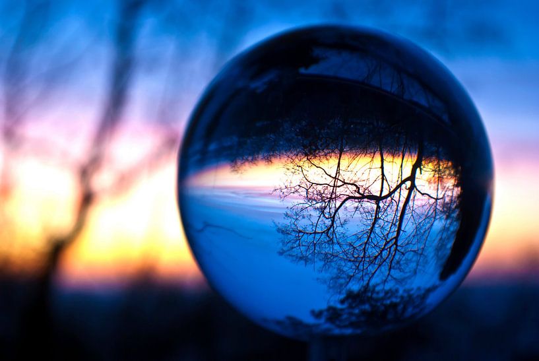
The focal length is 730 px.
**depth of the crystal ball at (334, 182)
Answer in a sentence.**
That's 6.8 inches.

**From this vantage point, how far off is the point at (225, 105)? Answer in a sentence.**
The camera is 7.8 inches from the point at (225, 105).

**What's the z-distance of the point at (373, 261) from the camera? Tell me briefly.**
About 7.1 inches.

**Depth to the point at (245, 286), please. Tell me briefly.**
7.5 inches from the camera.

**what's the real distance the crystal ball at (334, 182) to the point at (245, 286)
Answer in a sentence.**
That's roughly 1.5 inches.

**Next, the distance between the point at (466, 239) and the point at (225, 105). Tell me briefly.**
2.9 inches

